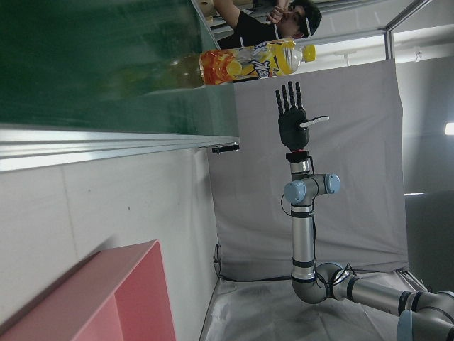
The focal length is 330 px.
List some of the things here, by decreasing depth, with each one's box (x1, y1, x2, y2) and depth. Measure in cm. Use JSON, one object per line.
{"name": "gray curtain", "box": [209, 60, 408, 280], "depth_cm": 159.8}
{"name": "plastic juice bottle", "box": [200, 38, 316, 85], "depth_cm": 60.9}
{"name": "pink box", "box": [0, 241, 176, 341], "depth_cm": 60.8}

